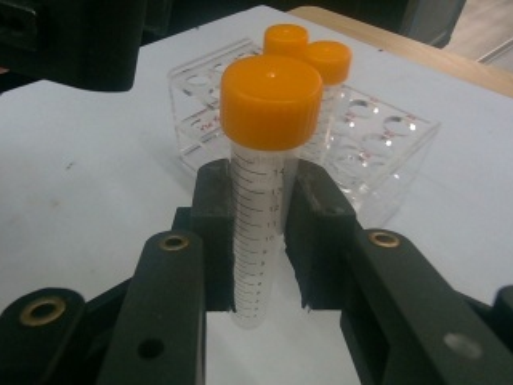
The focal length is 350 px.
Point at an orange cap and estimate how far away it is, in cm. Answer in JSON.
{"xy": [270, 87], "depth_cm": 6.2}
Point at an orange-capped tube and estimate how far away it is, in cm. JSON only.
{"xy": [287, 36], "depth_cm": 15.9}
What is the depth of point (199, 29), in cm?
45.9
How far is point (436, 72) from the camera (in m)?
0.38
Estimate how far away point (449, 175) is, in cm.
26.8
